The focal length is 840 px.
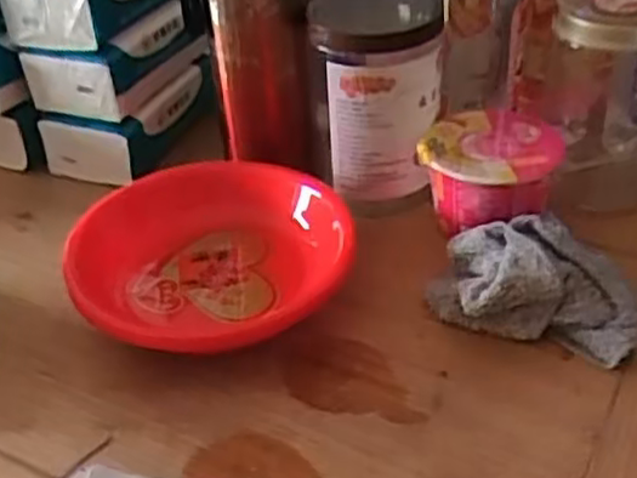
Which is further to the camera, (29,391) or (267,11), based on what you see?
(267,11)

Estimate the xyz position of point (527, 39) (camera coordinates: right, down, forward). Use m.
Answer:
(0.172, -0.165, 0.697)

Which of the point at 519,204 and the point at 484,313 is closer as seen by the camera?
the point at 484,313

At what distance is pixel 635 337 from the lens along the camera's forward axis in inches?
19.92

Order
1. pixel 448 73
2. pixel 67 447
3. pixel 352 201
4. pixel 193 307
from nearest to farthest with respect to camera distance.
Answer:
pixel 67 447, pixel 193 307, pixel 352 201, pixel 448 73

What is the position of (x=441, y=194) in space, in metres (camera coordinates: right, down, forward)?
(0.086, -0.031, 0.590)

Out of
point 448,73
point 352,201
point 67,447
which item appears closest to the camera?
point 67,447

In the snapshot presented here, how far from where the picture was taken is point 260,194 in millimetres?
609

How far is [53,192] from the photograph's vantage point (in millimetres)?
684

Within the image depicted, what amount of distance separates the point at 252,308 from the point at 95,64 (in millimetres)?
231

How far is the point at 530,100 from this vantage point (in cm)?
73.1

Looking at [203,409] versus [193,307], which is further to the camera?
[193,307]

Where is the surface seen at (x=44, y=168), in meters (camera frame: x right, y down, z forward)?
(-0.236, -0.061, 0.715)

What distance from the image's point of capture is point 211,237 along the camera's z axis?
1.978 feet

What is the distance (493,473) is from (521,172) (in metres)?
0.21

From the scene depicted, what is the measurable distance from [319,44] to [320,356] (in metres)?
0.22

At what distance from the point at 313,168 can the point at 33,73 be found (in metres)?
0.25

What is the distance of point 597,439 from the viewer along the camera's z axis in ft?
1.54

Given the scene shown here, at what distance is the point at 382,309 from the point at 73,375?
203mm

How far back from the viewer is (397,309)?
55.7cm

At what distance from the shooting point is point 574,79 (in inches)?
27.89

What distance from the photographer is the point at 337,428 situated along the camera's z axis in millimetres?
482

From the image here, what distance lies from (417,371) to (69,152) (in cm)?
35.7
